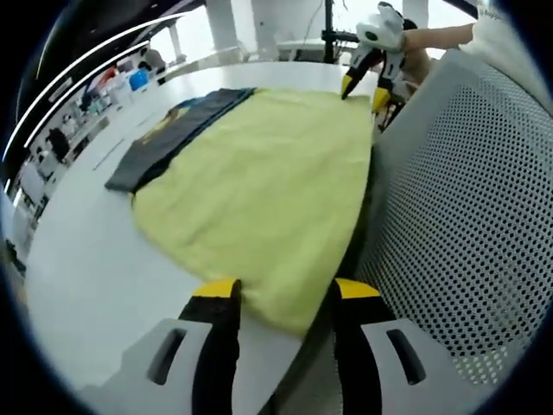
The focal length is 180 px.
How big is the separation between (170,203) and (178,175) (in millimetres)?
44

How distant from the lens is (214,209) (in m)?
0.162

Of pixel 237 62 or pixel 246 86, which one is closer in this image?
pixel 246 86

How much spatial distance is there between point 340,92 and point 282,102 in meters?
0.131

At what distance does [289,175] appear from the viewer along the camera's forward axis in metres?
0.180

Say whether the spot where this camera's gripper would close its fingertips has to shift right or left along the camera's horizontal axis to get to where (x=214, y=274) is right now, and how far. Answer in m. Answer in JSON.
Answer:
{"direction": "left", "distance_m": 0.051}

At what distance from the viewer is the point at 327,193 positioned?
164 mm

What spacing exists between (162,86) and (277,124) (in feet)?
3.370

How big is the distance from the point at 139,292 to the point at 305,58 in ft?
8.961

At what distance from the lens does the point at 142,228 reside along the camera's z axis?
154mm

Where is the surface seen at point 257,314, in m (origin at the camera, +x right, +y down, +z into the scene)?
(-0.018, 0.075, 0.108)

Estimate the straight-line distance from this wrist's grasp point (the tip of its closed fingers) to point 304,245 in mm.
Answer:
28

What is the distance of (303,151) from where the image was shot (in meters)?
0.201

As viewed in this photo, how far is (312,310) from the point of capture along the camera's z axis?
0.106 metres

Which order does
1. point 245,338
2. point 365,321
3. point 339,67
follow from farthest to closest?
point 339,67 → point 245,338 → point 365,321

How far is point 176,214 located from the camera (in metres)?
0.161

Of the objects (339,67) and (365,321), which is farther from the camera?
(339,67)

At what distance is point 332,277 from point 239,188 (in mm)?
117

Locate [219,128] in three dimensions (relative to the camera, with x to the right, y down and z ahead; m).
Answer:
(-0.101, -0.117, 0.255)

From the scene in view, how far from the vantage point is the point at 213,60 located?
2223 millimetres

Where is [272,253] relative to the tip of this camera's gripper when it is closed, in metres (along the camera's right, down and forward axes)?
(-0.006, -0.013, 0.009)

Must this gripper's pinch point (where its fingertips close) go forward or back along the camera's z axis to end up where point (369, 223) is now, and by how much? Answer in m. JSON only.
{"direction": "forward", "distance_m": 0.026}

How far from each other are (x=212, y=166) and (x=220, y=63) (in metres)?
3.408

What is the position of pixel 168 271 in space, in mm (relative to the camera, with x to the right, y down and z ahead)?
(-100, 59, 128)

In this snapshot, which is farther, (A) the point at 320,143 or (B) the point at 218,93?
(B) the point at 218,93

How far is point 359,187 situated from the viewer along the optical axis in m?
0.164

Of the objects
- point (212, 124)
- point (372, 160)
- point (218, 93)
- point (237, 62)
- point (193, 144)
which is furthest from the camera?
point (237, 62)
